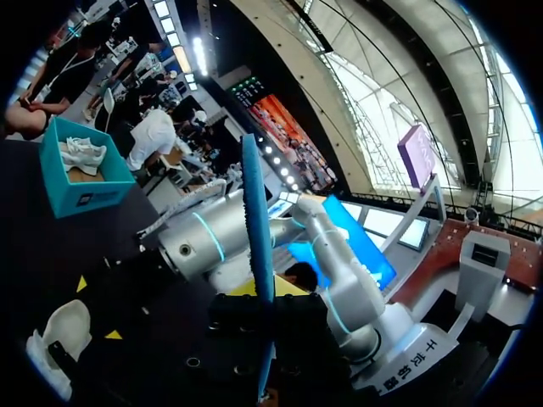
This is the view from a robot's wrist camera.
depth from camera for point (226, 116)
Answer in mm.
6256 millimeters
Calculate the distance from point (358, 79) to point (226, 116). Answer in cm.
497 centimeters
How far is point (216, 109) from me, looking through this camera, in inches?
242 inches
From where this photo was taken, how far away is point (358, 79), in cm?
397 centimeters
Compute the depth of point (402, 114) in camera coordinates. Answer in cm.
333 centimeters
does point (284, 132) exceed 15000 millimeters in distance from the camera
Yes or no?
No
